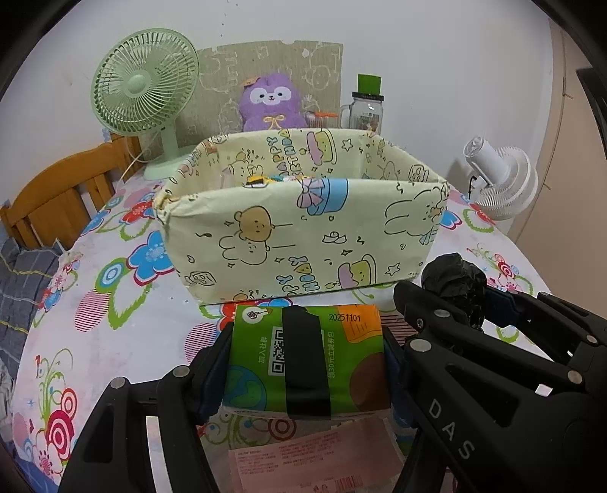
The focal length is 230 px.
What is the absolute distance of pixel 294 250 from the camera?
0.480 ft

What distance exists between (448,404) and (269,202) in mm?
115

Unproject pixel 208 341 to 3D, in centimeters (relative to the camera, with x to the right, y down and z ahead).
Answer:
(-7.3, 5.7, 15.8)

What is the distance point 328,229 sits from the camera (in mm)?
140

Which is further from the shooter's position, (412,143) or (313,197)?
(412,143)

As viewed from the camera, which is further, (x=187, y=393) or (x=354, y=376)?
(x=354, y=376)

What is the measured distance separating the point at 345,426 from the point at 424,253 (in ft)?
0.47

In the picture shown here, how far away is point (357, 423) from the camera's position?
0.10m

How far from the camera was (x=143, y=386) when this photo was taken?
0.06 meters

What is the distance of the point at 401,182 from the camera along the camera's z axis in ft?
0.42

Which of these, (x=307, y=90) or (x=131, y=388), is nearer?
(x=131, y=388)

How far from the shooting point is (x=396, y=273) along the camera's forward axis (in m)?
0.18

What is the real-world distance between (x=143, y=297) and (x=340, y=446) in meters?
0.20

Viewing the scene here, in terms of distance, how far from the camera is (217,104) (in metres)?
0.46

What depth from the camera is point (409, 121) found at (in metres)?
0.56

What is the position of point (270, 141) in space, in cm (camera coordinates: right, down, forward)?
(-3.8, -13.5, 22.7)

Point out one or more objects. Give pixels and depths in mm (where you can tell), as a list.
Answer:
- green tissue pack [304,357]: 94 mm
- pink paper [315,459]: 89 mm
- wooden chair [57,193]
- pale yellow cartoon-print box [304,242]: 143 mm
- purple plush [271,102]: 404 mm
- green fan [146,91]

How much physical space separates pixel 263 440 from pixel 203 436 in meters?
0.04
